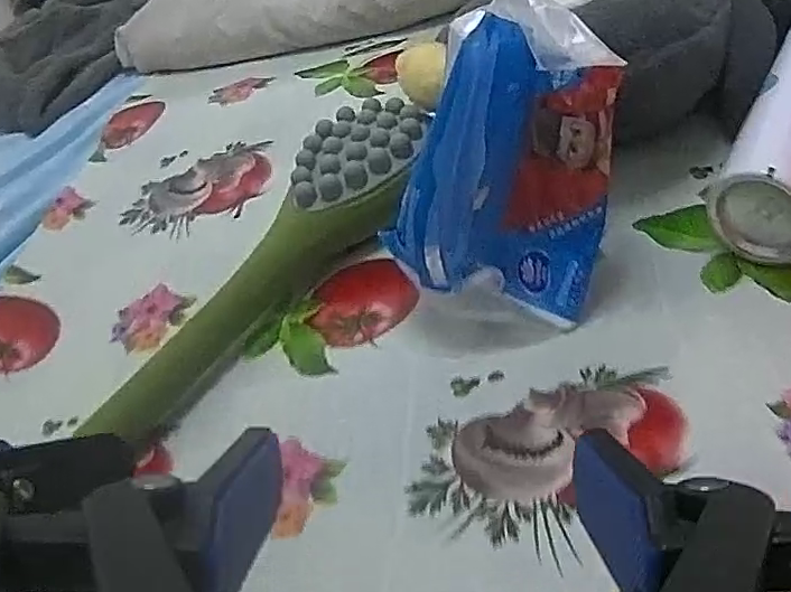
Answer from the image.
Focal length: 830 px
On a slide of this picture viewed from its reverse side, which way from the long green massage brush at [258, 284] is the blue tissue pack at [515, 161], left or right?
Answer:
left
Suppose the robot picks up the long green massage brush at [258, 284], then the blue tissue pack at [515, 161]. Which way does its hand move between the picks, left or right?
Answer:
right
